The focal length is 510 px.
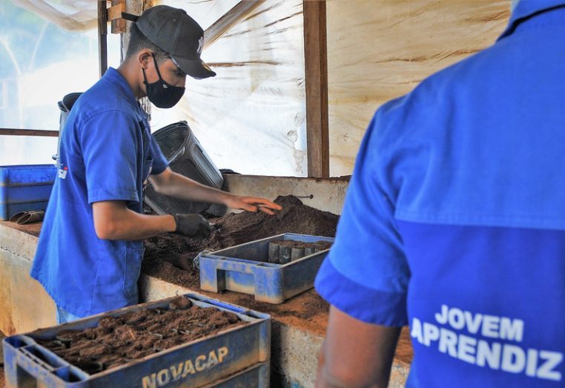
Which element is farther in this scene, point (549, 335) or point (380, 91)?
point (380, 91)

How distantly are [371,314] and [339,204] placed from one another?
279cm

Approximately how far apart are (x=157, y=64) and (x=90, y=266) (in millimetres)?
911

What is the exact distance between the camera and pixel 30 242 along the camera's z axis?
3426mm

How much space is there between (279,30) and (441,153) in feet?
16.2

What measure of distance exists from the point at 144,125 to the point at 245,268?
749 millimetres

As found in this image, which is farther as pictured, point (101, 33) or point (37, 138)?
point (37, 138)

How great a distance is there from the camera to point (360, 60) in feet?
15.3

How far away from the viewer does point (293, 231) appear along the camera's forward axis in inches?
118

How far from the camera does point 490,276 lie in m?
0.58

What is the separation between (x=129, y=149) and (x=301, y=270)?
837 mm

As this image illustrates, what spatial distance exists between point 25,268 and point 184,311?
2.36 metres

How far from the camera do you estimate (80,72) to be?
634 centimetres

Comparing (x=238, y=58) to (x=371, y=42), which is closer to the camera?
(x=371, y=42)

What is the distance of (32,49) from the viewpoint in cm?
593

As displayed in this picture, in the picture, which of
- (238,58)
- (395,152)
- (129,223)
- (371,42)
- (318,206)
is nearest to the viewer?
(395,152)

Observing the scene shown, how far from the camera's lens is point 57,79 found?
6.18 m

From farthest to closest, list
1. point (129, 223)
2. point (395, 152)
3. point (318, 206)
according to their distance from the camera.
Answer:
point (318, 206)
point (129, 223)
point (395, 152)

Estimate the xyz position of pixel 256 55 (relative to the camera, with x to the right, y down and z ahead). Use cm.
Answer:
(-28, -151, 553)

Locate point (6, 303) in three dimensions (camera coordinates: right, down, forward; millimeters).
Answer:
(-2309, 917, 4234)

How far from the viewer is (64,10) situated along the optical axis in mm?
6059

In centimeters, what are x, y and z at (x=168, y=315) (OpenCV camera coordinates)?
(-41, 44, 182)

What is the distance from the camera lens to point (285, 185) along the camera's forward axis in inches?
151
